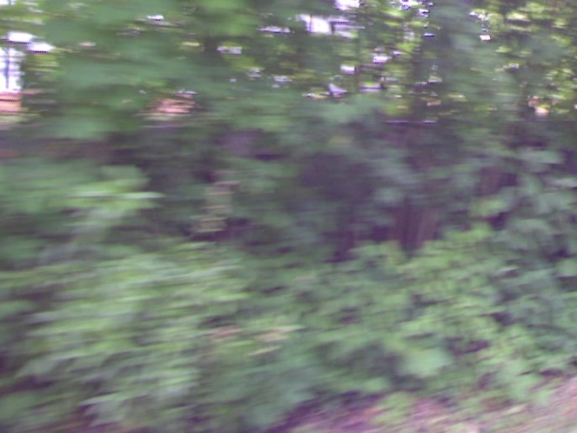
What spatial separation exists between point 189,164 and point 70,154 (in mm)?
504

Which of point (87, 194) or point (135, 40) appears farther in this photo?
point (87, 194)

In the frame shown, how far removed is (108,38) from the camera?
9.19 ft

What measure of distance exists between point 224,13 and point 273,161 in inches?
31.4

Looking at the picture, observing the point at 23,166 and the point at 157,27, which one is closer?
the point at 23,166

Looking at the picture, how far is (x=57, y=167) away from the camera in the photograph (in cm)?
301

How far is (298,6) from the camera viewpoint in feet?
10.1

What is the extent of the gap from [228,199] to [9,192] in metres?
1.83

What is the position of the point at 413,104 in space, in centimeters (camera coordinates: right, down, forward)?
(56, -48, 386)

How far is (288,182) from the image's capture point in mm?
4044

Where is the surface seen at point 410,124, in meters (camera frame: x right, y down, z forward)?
(0.59, -0.43, 4.19)

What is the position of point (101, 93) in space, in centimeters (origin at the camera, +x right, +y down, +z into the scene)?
(-57, -37, 278)

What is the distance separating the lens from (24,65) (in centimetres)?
336

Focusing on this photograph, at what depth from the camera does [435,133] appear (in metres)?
3.89

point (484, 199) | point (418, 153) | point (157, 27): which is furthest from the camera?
point (484, 199)

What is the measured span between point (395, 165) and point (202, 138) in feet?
3.41

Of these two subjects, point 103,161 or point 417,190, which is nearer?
point 103,161

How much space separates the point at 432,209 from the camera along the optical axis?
5640 mm

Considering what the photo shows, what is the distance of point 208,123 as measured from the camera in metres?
3.23

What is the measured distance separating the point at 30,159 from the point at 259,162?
0.81 meters

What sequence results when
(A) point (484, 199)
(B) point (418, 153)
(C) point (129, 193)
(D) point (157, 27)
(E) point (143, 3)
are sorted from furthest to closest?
1. (A) point (484, 199)
2. (B) point (418, 153)
3. (C) point (129, 193)
4. (D) point (157, 27)
5. (E) point (143, 3)

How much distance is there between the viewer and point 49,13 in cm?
276

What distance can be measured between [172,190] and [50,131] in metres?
0.50
